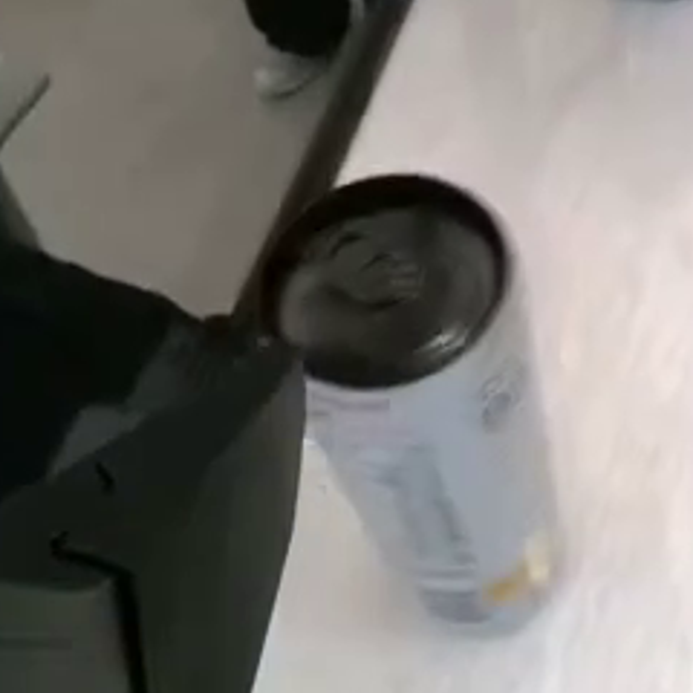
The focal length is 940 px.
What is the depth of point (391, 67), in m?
0.48
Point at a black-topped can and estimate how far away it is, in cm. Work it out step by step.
Position in the image: (391, 264)
Edge pixels: (323, 449), (533, 361)
Size in pixels = √((533 − 323)² + (449 − 361)²) = 228 px
Physical size ≈ 4.9 cm
Distance from the camera = focal length × physical size ÷ size in pixels = 940 × 4.9 ÷ 228 = 20.2 cm
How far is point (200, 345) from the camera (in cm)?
37.8
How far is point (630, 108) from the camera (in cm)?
43.2
